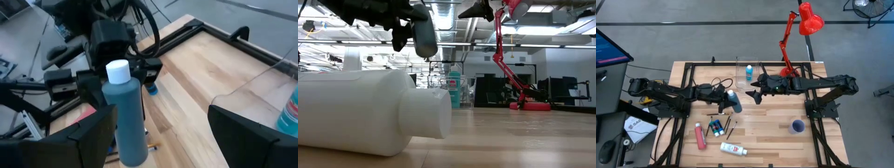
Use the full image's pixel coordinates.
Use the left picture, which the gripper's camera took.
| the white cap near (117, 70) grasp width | 2.7 cm |
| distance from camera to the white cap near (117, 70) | 17.1 cm |
